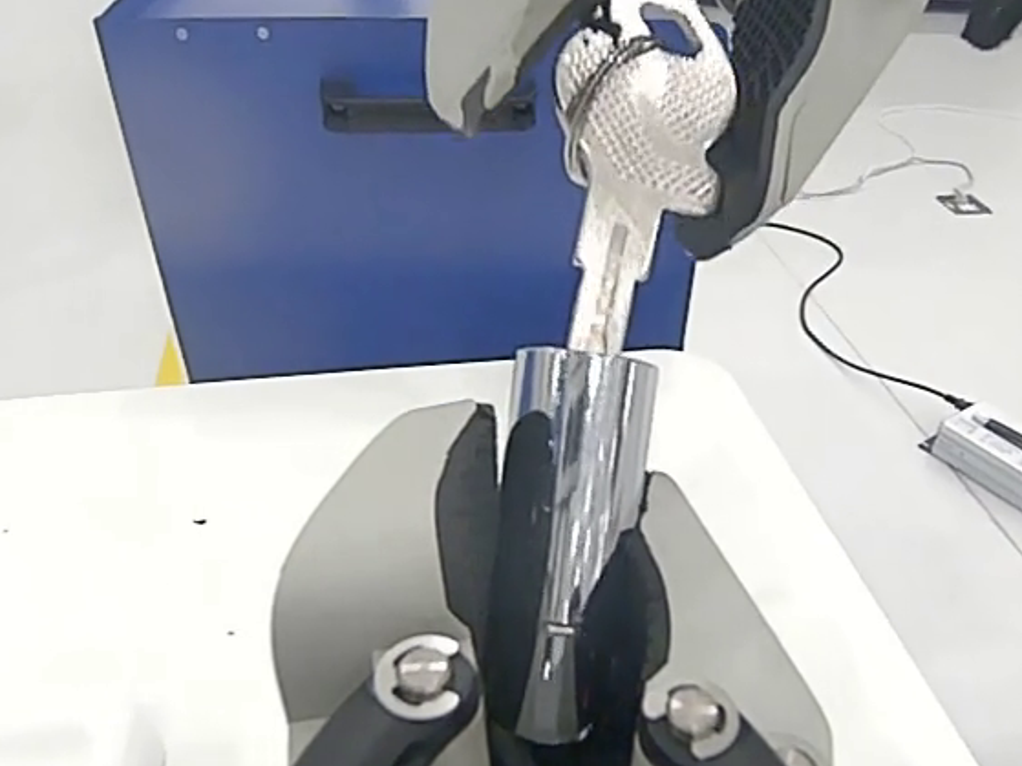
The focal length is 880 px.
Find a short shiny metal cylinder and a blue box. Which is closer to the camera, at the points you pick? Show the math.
Short shiny metal cylinder: at (591, 397), depth ≈ 11.1 cm
Blue box: at (324, 223), depth ≈ 61.9 cm
Comparison: 11.1 < 61.9
Answer: short shiny metal cylinder
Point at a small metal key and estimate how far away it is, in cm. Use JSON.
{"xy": [640, 95], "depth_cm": 10.3}
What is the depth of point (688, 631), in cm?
9.7
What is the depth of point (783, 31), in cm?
11.3
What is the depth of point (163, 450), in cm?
55.3
